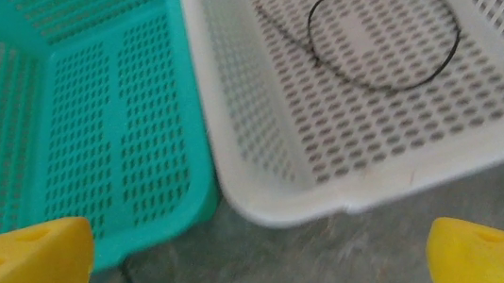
If the teal basket at x=78, y=121 were slid sideways to the nearer side edge of the photo, which edge would it reach, left or right? Answer: left
To tow the teal basket at x=78, y=121 toward the nearer side edge of the picture, do you pull it right? Answer: no
